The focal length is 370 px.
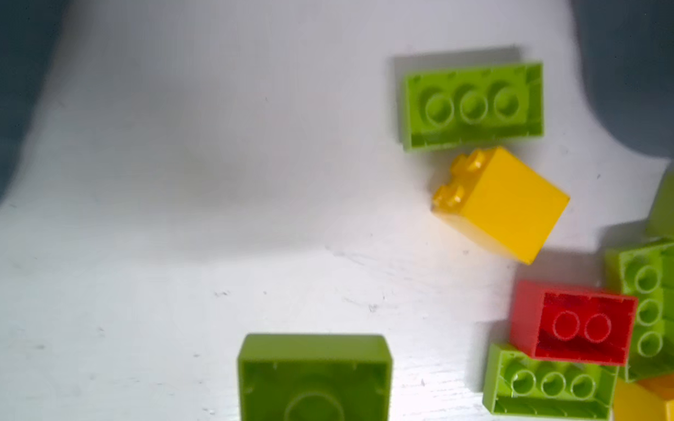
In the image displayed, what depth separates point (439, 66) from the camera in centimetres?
18.6

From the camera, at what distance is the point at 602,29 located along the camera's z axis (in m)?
0.17

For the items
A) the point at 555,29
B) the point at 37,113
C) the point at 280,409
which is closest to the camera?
the point at 280,409

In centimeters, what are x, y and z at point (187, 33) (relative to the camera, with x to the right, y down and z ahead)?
(-6.8, -7.4, 17.1)

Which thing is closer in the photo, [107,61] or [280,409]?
[280,409]

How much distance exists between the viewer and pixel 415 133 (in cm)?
17.7

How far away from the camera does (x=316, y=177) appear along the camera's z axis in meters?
0.18

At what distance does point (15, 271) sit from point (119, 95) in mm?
92

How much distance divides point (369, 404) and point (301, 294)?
0.361ft

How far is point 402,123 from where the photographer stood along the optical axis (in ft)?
0.60

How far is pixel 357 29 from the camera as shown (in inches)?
7.10

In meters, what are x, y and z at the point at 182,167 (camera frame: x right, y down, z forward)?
(-0.073, -0.019, 0.172)

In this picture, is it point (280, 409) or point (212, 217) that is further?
point (212, 217)

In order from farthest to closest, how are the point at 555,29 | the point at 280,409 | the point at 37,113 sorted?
1. the point at 555,29
2. the point at 37,113
3. the point at 280,409

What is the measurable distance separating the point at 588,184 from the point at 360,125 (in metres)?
0.12

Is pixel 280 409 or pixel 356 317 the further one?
pixel 356 317

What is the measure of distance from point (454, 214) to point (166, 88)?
13.9 centimetres

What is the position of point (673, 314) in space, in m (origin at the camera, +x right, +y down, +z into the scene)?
(0.172, 0.051, 0.196)

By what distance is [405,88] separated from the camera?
171 millimetres

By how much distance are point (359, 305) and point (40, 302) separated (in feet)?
0.50

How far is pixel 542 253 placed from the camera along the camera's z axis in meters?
0.20

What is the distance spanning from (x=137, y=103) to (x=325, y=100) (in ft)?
0.28

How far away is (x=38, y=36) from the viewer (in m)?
0.14
